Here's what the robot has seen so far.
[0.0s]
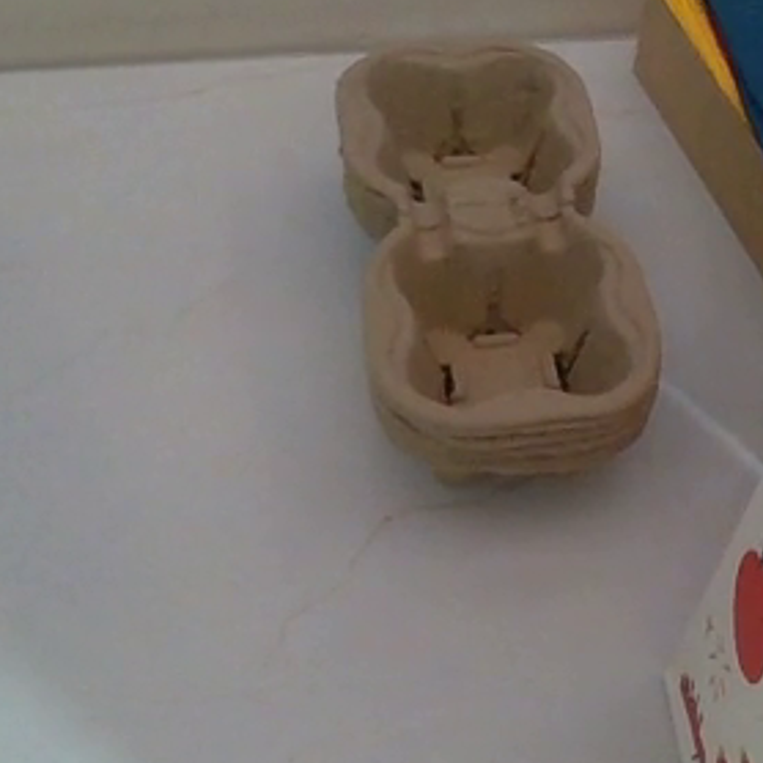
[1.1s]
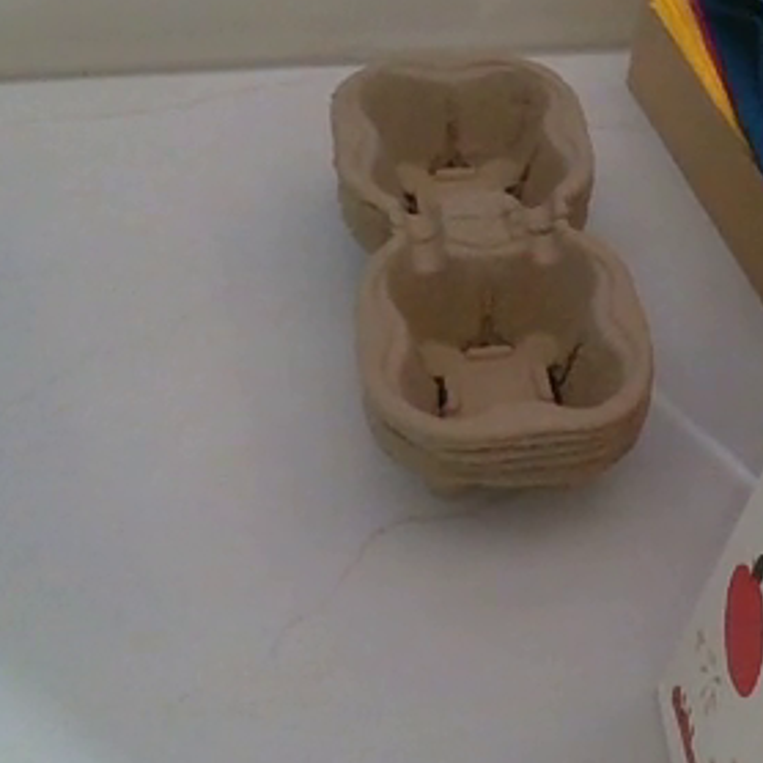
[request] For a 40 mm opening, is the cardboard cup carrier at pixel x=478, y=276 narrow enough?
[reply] no
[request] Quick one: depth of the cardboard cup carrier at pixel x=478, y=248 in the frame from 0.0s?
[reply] approx. 414 mm
